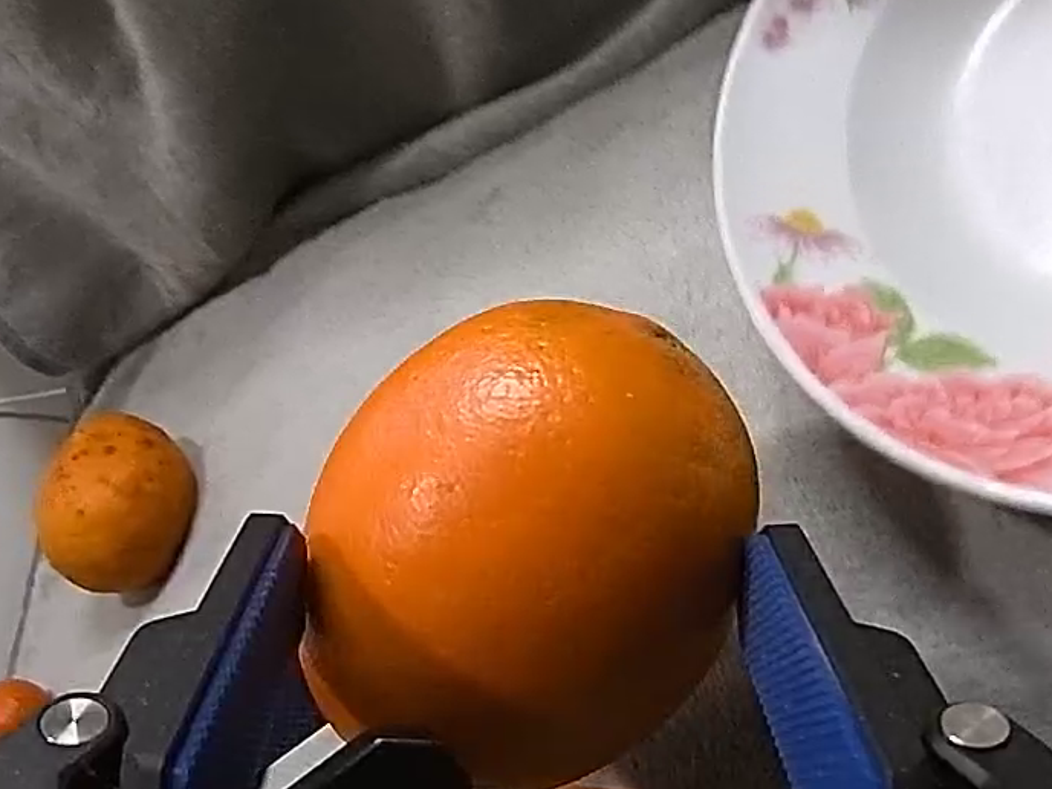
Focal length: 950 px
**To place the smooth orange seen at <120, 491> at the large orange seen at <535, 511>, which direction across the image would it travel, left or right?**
right

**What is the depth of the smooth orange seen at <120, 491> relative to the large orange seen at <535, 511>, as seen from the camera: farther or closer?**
farther

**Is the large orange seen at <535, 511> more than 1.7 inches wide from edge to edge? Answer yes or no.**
Yes.

